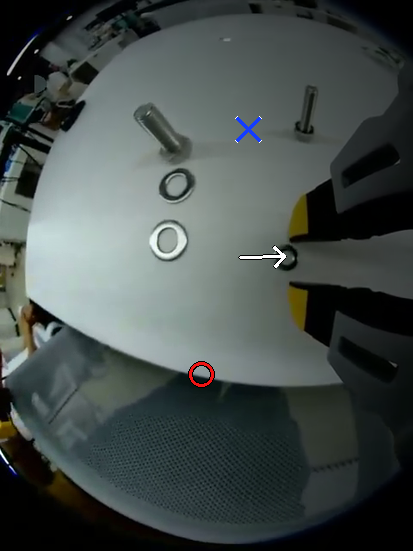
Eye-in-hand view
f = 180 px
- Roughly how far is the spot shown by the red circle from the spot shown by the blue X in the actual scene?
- About 22.6 cm, straight-line.
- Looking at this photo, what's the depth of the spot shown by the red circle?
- 14.3 cm.
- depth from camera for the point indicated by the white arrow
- Its depth is about 12.4 cm.
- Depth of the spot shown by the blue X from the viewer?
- The depth is 13.0 cm.
